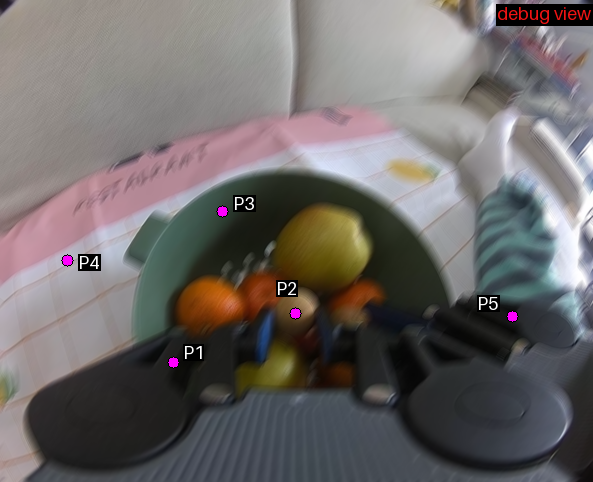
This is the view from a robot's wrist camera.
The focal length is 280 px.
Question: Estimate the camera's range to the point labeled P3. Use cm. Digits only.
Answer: 18.3

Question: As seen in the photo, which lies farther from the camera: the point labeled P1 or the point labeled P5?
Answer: point labeled P5

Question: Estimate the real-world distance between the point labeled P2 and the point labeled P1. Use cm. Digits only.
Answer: 7.5

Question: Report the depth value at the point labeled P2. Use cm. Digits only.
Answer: 13.8

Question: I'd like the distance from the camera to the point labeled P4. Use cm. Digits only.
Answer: 19.4

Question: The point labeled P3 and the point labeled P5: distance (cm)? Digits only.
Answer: 19.9

